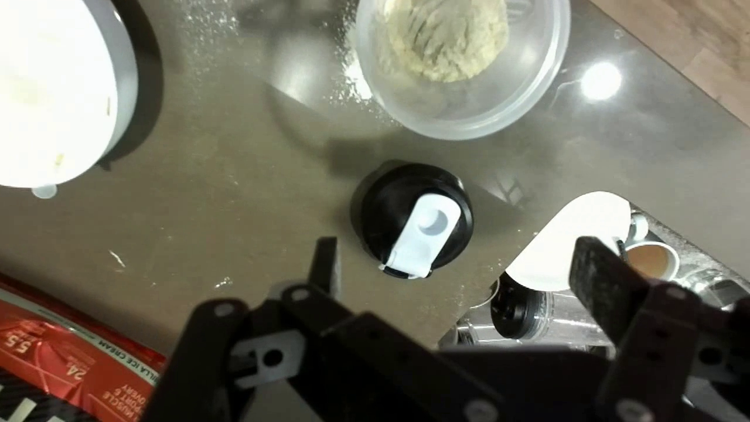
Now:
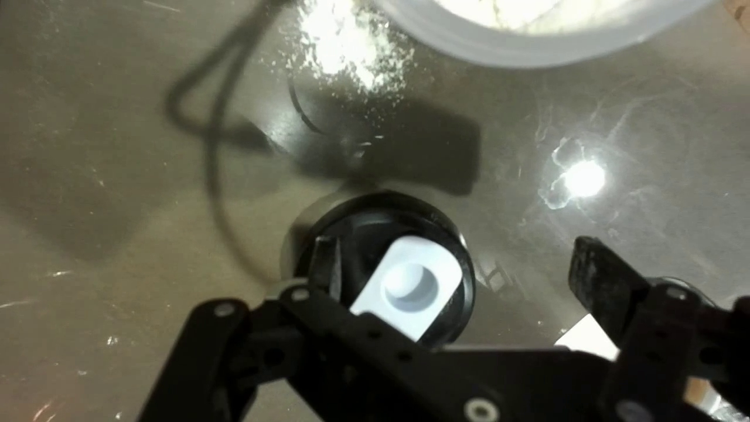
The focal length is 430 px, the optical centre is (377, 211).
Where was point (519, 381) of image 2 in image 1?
on the gripper
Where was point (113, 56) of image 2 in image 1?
[234, 108]
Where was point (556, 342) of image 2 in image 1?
[531, 241]
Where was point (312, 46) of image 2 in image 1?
[353, 84]
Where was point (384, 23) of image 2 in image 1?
[396, 64]
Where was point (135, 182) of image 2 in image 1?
[255, 179]
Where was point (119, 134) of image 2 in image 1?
[243, 153]
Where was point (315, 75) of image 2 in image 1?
[357, 101]
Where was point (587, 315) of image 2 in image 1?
[548, 222]
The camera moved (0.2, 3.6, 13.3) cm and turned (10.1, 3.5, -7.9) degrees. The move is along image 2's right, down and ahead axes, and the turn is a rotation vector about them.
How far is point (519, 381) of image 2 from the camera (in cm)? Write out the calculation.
Same point in image 1: it moves with the camera, so can't triangulate
Depth by eye: about 8.7 cm
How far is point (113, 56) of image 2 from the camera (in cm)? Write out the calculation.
Same point in image 1: (234, 108)
Lens distortion: small
Without the rotation = (234, 108) rotated by (-10.1, -3.5, 7.9) degrees = (219, 164)
Parallax in y = 164 - 56 = 108 px
Pixels from centre = 164 - 211 = -47 px
Depth = (focal length * move down - pixels from centre * move ahead) / parallax = (430 * 3.6 - (-47) * 13.3) / 108 = (1548 - (-625.1)) / 108 = 2173.1 / 108 = 20.1 cm
